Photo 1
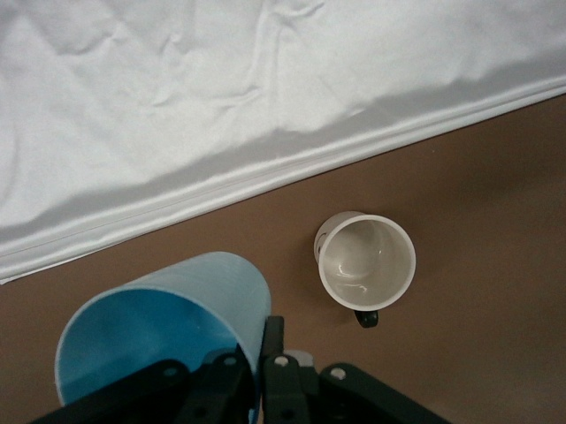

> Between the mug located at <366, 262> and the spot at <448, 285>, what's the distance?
10.7 centimeters
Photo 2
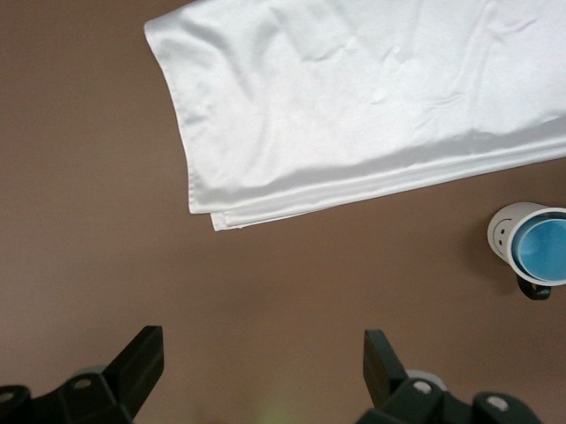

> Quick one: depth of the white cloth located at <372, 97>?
49.1 centimeters
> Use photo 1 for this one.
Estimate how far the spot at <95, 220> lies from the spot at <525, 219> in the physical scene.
51.2 centimeters
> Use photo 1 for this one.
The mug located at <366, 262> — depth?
41.1 centimeters
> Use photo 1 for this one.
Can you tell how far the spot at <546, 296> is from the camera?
42.3 centimeters
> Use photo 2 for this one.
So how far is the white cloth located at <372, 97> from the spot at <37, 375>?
87.5 centimeters
